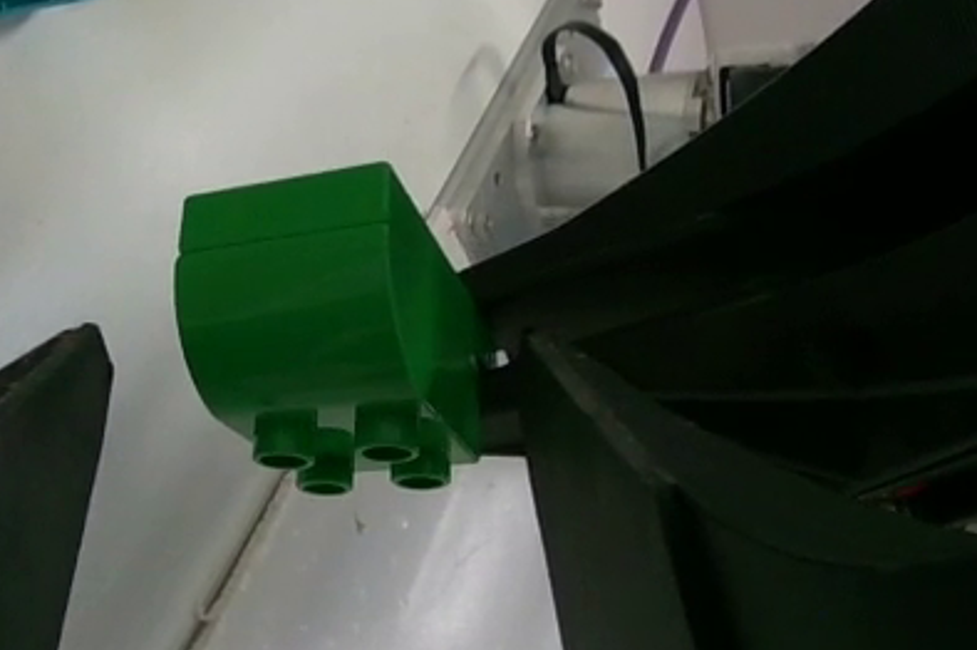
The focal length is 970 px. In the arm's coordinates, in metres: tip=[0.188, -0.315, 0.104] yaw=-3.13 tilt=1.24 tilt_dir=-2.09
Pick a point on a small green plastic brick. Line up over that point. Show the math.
Small green plastic brick: at (328, 321)
Where the gripper would land: (307, 355)
Error right in the image ~ -0.017 m (measured in the arm's xy plane; from this camera angle, the point appears right of the landing spot)
Error up in the image ~ 0.005 m
Image right, in the arm's axes = (cos(yaw), sin(yaw)) = (cos(-3.13), sin(-3.13)) = (-1.000, -0.012)
Image up, in the arm's axes = (-sin(yaw), cos(yaw)) = (0.012, -1.000)
Move = error right * image right + error up * image up = -0.017 * (-1.000, -0.012) + 0.005 * (0.012, -1.000) = (0.017, -0.005) m
Target = tip + move = (0.188, -0.315) + (0.017, -0.005) = (0.205, -0.320) m
Length of the move = sqrt(0.017**2 + (-0.005)**2) = 0.018 m
Already lined up (within 0.02 m)? 0.018 < 0.02, so yes
